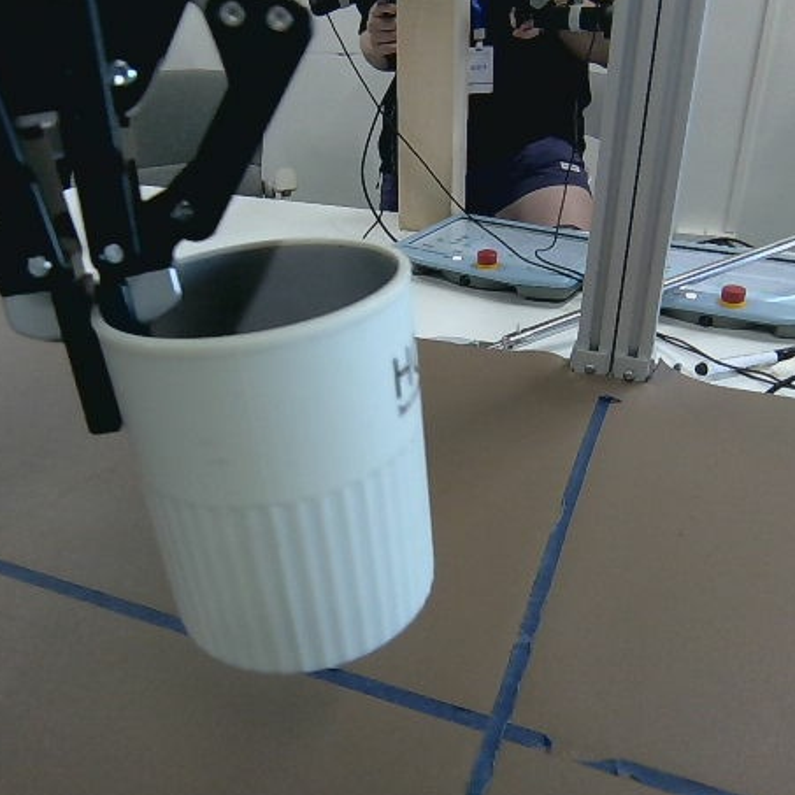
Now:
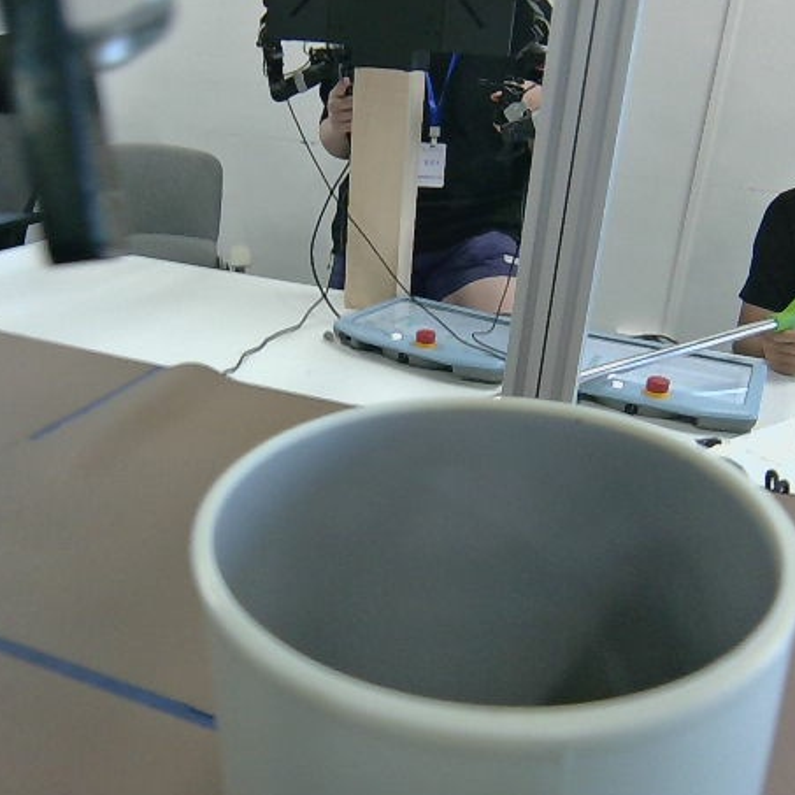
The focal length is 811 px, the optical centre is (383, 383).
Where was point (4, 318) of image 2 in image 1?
hidden
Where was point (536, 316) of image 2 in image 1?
[616, 230]
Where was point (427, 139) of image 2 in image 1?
[473, 43]
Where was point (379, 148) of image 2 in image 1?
[428, 59]
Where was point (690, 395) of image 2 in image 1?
[766, 302]
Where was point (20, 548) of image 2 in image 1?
[116, 504]
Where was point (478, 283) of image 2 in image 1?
[534, 194]
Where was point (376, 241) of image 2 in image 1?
[428, 157]
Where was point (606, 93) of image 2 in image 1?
out of view
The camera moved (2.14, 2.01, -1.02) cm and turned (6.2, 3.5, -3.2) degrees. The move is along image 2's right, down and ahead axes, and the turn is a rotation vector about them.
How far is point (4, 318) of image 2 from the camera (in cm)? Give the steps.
Same point in image 1: hidden, so can't triangulate
Depth by eye ≈ 125.4 cm
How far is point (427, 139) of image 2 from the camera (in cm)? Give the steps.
Same point in image 1: (473, 43)
Lens distortion: small
Without the rotation = (473, 43) rotated by (-6.2, -3.5, 3.2) degrees = (436, 147)
Disparity in x = 436 - 427 = 9 px, too small to triangulate
Depth by eye ≈ 163.1 cm
